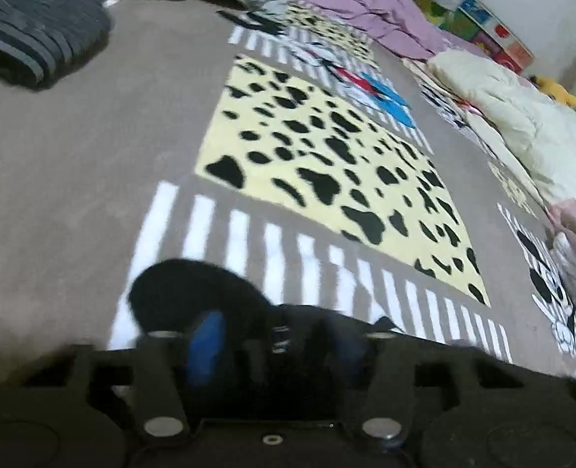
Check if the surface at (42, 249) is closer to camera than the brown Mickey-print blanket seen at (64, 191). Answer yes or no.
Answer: yes
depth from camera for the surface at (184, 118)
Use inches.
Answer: 11 inches
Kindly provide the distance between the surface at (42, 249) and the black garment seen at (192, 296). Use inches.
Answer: 3 inches
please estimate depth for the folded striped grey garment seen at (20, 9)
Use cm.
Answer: 19 centimetres
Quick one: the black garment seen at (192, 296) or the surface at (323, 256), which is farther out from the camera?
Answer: the surface at (323, 256)
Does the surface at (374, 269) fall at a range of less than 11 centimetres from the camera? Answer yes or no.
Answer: no
